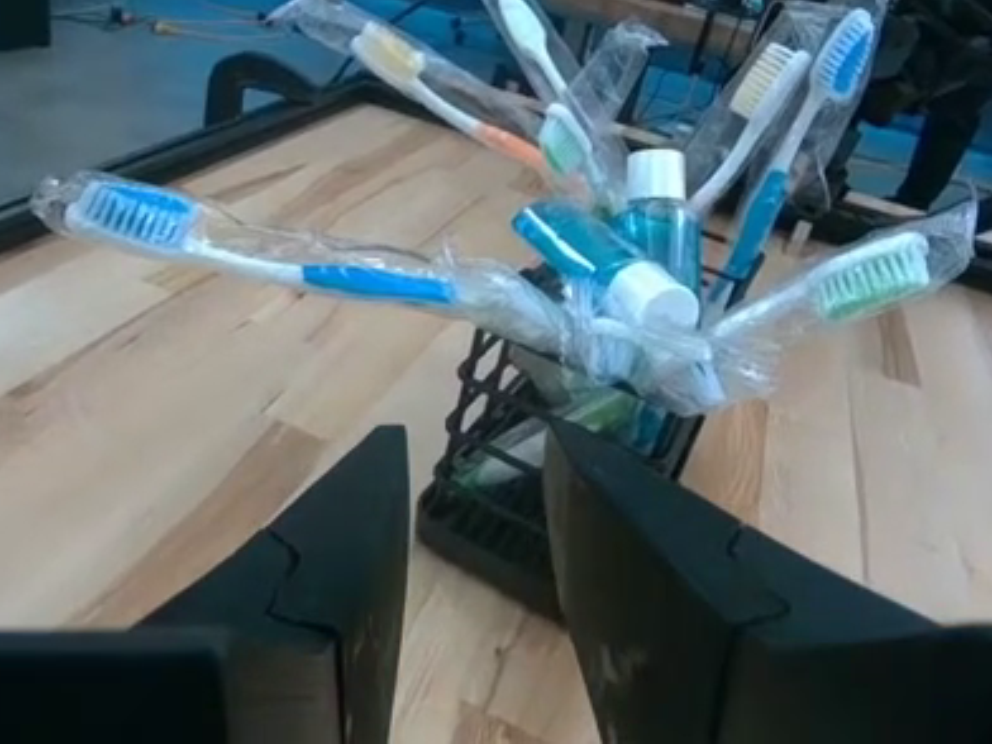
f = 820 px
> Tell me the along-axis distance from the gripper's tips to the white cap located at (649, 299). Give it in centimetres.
Around 11.6cm.
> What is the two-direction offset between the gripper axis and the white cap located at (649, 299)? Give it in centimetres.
5.5cm right, 2.3cm down.
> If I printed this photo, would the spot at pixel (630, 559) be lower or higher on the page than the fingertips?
Lower.
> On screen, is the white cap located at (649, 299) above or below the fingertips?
Above.
